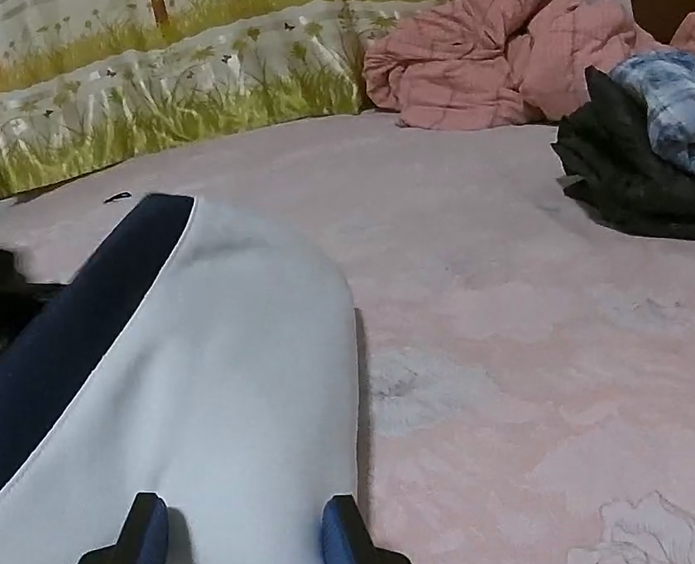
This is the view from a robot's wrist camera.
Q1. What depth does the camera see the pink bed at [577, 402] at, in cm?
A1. 19.7cm.

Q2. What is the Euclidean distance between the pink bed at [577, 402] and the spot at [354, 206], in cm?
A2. 36.5cm.

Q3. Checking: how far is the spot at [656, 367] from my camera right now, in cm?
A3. 21.1cm.

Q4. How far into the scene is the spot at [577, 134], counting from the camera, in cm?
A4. 46.2cm.

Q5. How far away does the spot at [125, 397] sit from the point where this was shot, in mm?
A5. 122mm.

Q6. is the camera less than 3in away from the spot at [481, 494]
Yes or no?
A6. No.

